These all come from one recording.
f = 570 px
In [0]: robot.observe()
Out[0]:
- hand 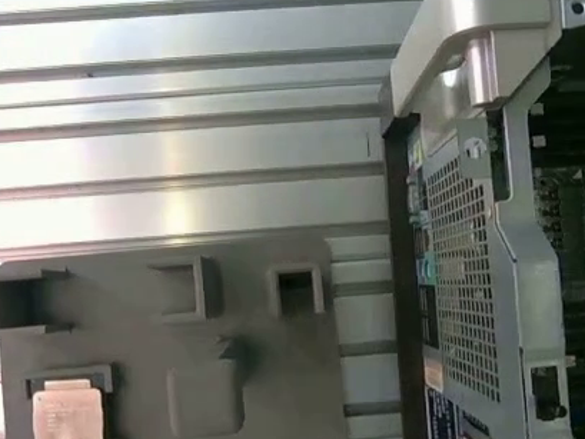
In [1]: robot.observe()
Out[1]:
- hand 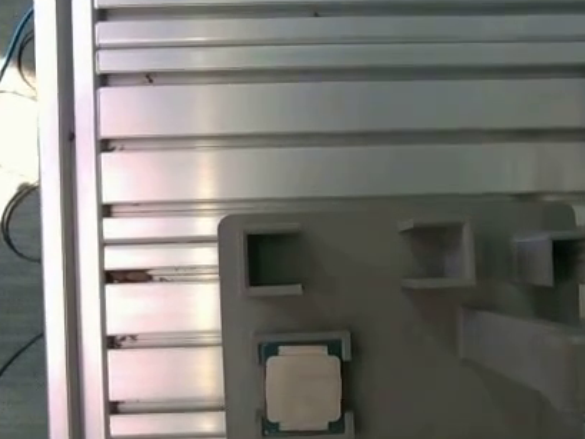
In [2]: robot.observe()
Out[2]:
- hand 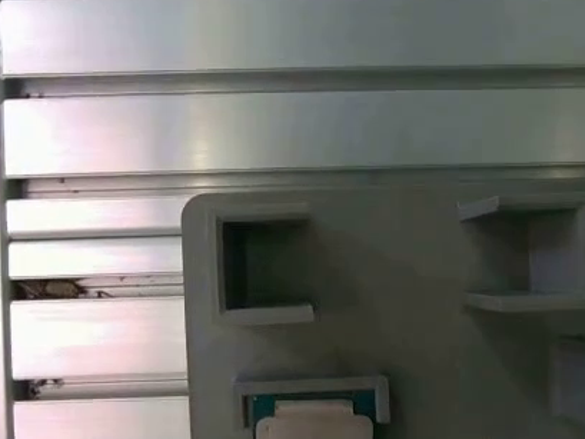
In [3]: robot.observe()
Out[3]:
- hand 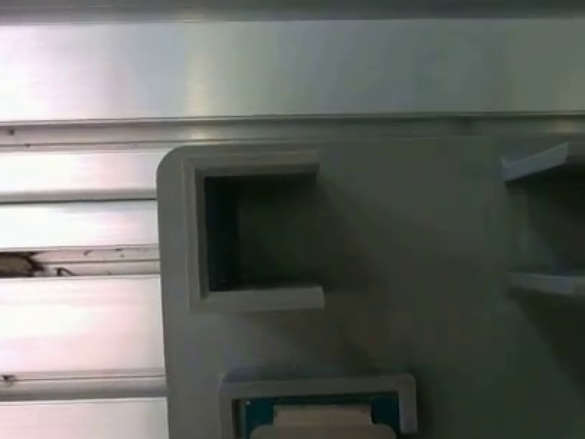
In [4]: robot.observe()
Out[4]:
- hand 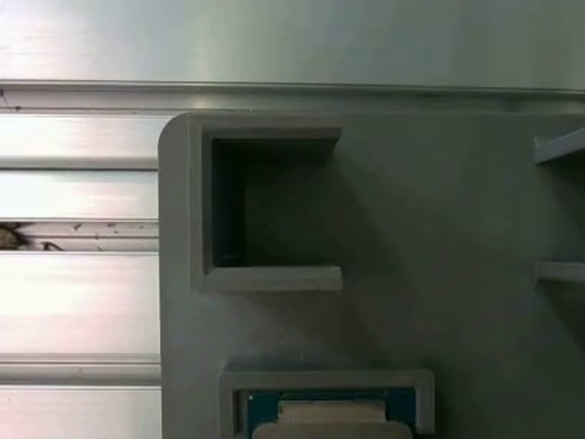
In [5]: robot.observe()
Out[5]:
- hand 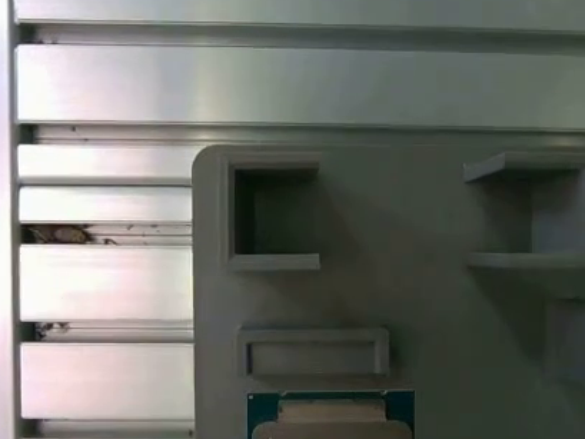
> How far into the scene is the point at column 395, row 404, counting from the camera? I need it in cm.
15.0
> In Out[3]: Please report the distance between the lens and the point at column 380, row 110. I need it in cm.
18.4
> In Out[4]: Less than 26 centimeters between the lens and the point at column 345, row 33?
Yes
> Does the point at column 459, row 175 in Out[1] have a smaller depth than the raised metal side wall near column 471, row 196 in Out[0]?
No
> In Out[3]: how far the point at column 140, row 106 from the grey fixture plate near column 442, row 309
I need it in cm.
11.4
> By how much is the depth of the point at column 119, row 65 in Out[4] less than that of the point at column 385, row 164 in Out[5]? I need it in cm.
5.7
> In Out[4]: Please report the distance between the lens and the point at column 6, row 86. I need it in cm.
16.7
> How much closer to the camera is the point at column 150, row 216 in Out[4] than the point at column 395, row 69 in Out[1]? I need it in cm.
18.7
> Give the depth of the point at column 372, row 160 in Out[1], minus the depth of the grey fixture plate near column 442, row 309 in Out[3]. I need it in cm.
17.4
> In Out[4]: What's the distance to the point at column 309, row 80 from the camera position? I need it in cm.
16.8
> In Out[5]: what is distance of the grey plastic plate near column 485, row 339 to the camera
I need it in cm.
22.3
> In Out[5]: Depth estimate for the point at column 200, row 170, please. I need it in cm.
22.3
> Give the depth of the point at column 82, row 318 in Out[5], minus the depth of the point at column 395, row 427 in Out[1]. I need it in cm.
-10.5
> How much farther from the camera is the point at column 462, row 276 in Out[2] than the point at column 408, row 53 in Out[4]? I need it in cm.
4.9
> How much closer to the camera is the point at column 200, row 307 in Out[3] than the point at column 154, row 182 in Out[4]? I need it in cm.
3.2
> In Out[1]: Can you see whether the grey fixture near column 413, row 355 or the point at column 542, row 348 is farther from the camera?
grey fixture near column 413, row 355
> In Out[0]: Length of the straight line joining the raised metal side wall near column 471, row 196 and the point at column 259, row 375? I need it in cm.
18.5
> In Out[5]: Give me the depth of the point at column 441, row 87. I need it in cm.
23.3
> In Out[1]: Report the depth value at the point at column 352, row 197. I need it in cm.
34.7
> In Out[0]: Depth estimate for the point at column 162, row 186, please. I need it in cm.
38.0
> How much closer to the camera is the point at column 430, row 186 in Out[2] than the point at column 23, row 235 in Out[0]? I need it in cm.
15.4
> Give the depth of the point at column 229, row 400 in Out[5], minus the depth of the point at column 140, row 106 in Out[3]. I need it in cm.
3.6
